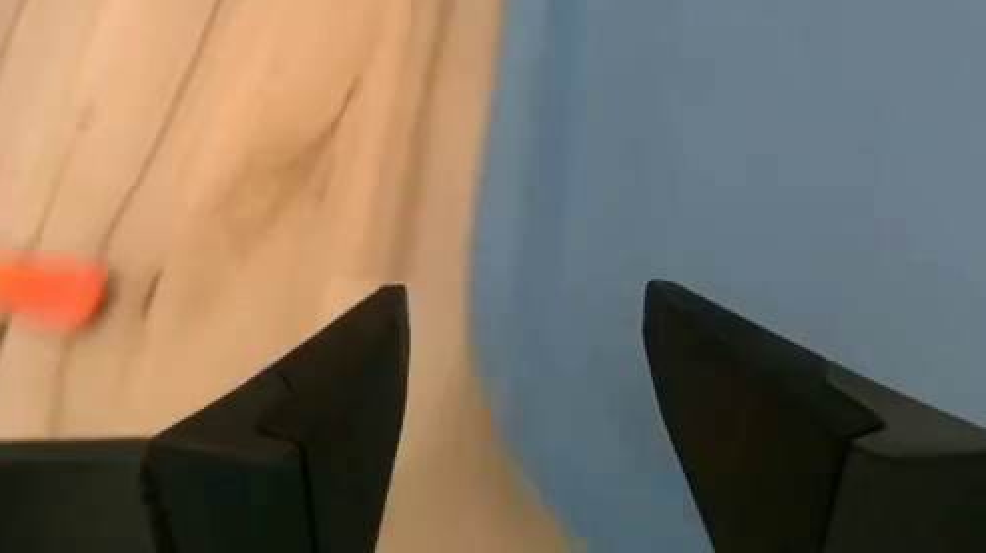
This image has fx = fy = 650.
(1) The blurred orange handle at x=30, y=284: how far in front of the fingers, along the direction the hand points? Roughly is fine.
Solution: Approx. 5 cm
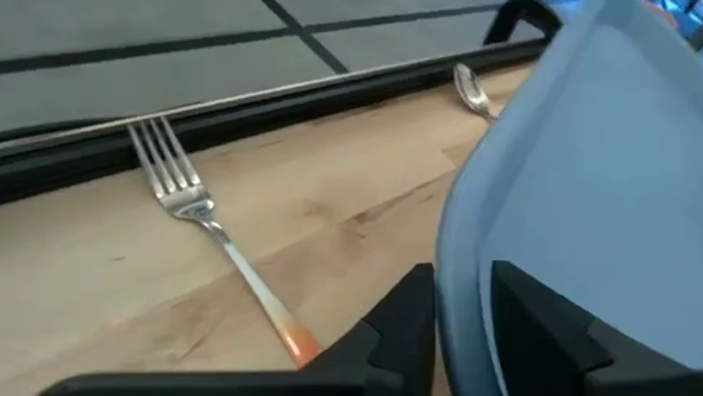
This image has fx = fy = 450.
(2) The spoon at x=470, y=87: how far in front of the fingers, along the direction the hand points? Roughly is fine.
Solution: Approx. 36 cm
